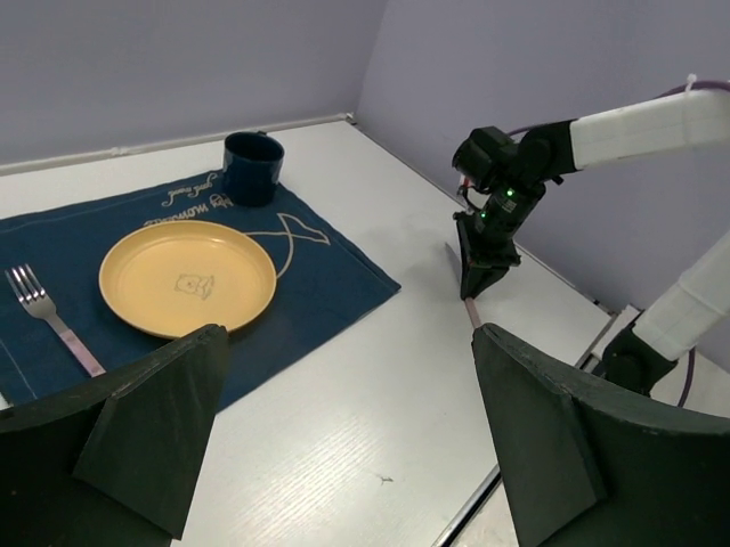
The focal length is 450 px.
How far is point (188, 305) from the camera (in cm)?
52.6
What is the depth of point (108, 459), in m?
0.083
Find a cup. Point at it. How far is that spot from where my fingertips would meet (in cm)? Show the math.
Where the fingertips would meet: pixel (350, 328), depth ~ 14.9 cm
Cup: pixel (252, 156), depth ~ 71.3 cm
Forward = object depth - fingertip depth = 71.3 - 14.9 = 56.4 cm
Right of the fingertips ~ -17.9 cm
Down from the fingertips ~ -21.4 cm
Distance = sqrt(forward**2 + right**2 + down**2) = sqrt(56.4**2 + (-17.9)**2 + (-21.4)**2) = 62.9 cm
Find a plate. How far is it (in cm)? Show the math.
Position in the image: (178, 276)
Edge pixels: (101, 288), (274, 267)
Apparent size = sqrt((274 - 101)**2 + (288 - 267)**2) = 174 px
Physical size ~ 19.9 cm
Depth = focal length * physical size / apparent size = 450 * 19.9 / 174 = 51.5 cm
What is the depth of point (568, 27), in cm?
71.6
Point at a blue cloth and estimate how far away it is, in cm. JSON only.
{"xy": [331, 285], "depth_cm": 62.4}
